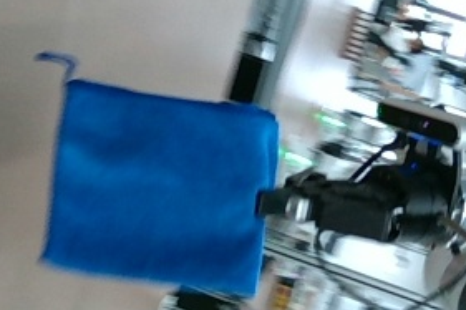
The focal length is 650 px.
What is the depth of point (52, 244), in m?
0.544
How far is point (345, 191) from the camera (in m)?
0.574
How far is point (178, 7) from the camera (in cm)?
108.8
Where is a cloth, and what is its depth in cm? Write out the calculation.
Location: (158, 174)
Edge pixels: (54, 171), (254, 201)
Span in pixels = sqrt((254 - 54)**2 + (201 - 171)**2) = 202 px
Real span ~ 17.0 cm
Distance = focal length * real span / span in pixels = 650 * 17.0 / 202 = 54.7 cm
